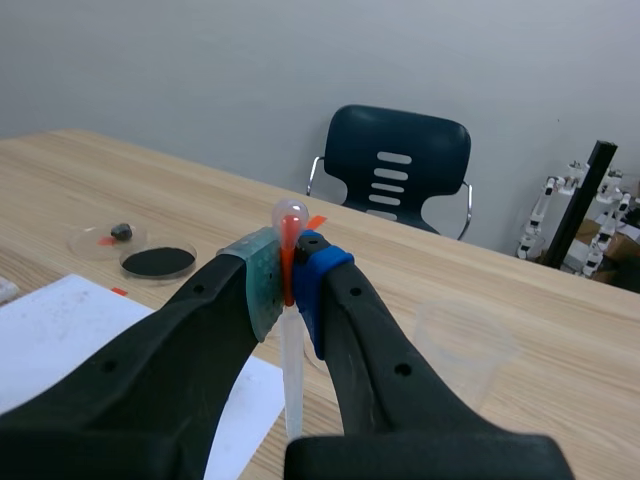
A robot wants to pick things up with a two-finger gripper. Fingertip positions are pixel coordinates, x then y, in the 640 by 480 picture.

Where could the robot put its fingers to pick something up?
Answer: [[107, 237], [137, 237]]

